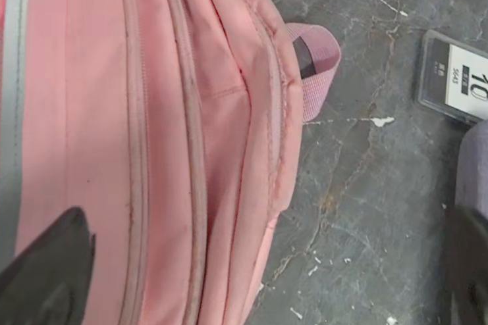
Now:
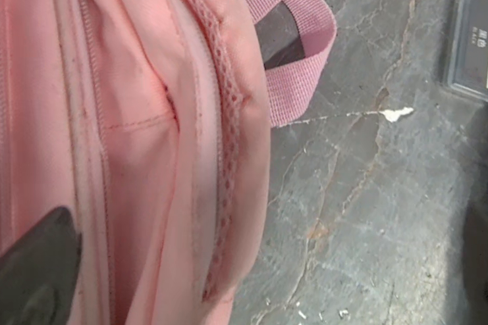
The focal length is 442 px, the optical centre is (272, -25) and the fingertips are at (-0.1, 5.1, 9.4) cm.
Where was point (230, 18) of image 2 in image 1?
[279, 31]
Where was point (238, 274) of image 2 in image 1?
[282, 203]
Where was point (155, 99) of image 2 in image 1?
[236, 75]
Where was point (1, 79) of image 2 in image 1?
[143, 56]
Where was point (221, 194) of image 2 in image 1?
[278, 136]
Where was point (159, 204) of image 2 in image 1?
[238, 141]
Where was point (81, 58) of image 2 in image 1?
[188, 49]
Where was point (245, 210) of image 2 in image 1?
[289, 155]
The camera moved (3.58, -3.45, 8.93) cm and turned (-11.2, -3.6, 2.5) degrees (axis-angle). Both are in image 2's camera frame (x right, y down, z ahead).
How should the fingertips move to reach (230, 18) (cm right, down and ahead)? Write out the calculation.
Same point in image 1: (279, 31)
Lens distortion: small
Without the rotation = (279, 31) rotated by (11.2, 3.6, -2.5) degrees = (307, -57)
Parallax in x = 307 - 230 = 77 px
Pixels from centre = 307 - 272 = 35 px
Depth = (focal length · move right - pixels from centre · move ahead) / parallax = (442 · 3.58 - 35 · 8.93) / 77 = (1582.36 - 312.55) / 77 = 1269.81 / 77 = 16.5 cm
Right of the camera = (x - centre x) · depth / focal length = (230 - 272) · 16.5 / 442 = -1.6 cm
Down from the camera = (y - centre y) · depth / focal length = (18 - (-25)) · 16.5 / 442 = 1.6 cm
Offset = (right, down, depth) - fingertips = (-1.6, 1.6, 16.5) - (-0.1, 5.1, 9.4) = (-1.5, -3.5, 7.1) cm
Would closing now pinch that exact spot? no
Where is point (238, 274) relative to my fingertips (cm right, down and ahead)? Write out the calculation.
Same point in image 1: (282, 203)
Lens distortion: small
Without the rotation = (282, 203) rotated by (11.2, 3.6, -2.5) degrees = (316, 102)
Parallax in y = 102 - 274 = -172 px
Pixels from centre = 102 - (-25) = 127 px
Depth = (focal length · move down - pixels from centre · move ahead) / parallax = (442 · (-3.45) - 127 · 8.93) / (-172) = (-1524.9 - 1134.11) / (-172) = -2659.01 / (-172) = 15.5 cm
Right of the camera ≈ -1.2 cm
Down from the camera ≈ 9.9 cm
Offset = (right, down, depth) - fingertips = (-1.2, 9.9, 15.5) - (-0.1, 5.1, 9.4) = (-1.1, 4.8, 6.1) cm
Would closing now pinch that exact spot? no
